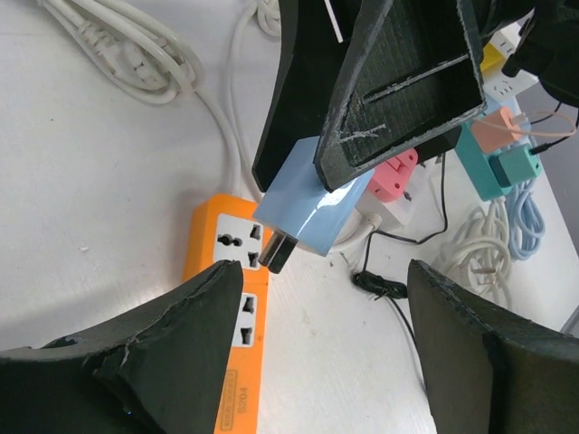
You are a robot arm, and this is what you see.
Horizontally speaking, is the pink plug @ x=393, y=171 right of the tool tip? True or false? true
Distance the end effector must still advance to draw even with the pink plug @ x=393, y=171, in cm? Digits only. 17.4
